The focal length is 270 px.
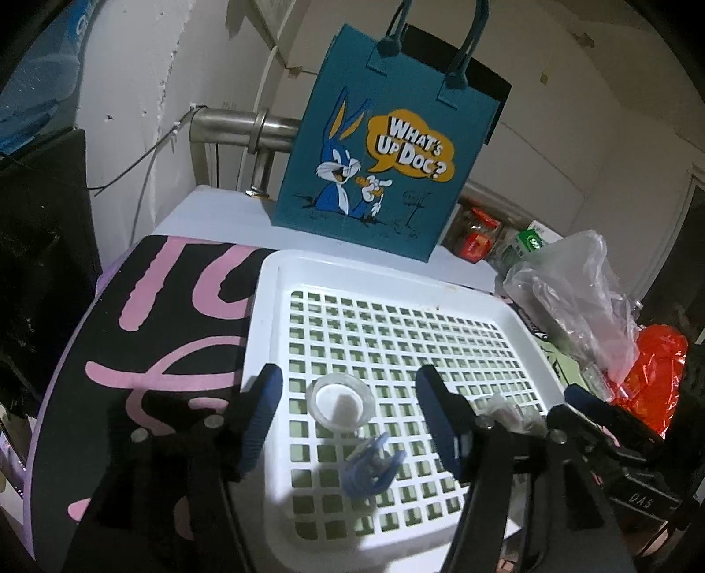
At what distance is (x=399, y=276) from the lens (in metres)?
0.28

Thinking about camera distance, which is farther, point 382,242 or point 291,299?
point 382,242

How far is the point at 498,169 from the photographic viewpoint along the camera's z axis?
1.51 metres

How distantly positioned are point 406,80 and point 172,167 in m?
0.35

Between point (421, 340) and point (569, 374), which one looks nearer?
point (421, 340)

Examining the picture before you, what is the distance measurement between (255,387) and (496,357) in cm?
27.0

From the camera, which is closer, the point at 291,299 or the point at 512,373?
the point at 291,299

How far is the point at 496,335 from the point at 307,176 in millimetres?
323

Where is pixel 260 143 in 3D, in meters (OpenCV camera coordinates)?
(-0.140, -0.243, 0.362)

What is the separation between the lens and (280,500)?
0.360 ft

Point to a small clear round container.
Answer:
(341, 401)

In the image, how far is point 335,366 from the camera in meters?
0.20

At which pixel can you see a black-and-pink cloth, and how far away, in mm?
[154, 331], 168 mm

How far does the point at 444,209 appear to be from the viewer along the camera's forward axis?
39.2cm

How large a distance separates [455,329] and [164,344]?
0.920 feet

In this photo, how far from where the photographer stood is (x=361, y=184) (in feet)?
1.18

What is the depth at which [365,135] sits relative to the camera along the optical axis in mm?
319

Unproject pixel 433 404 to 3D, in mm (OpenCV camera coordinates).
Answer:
(31, 40, 92)

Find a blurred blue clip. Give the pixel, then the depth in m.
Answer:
(369, 467), 0.123 m

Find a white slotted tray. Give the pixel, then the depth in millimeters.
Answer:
(265, 309), 181 millimeters

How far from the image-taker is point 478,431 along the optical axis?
7.1cm
